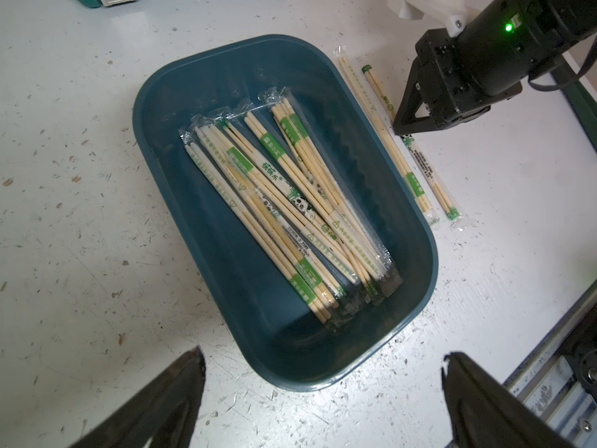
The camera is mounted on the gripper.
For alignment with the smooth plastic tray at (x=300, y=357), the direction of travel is left.
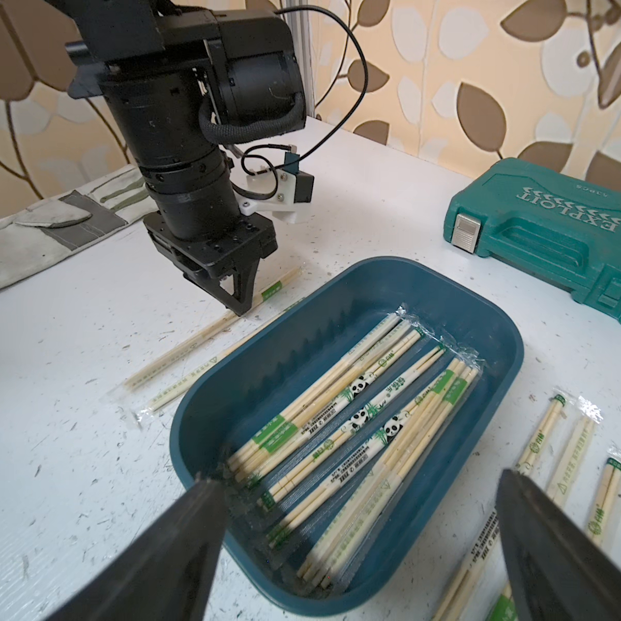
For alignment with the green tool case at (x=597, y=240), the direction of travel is right.
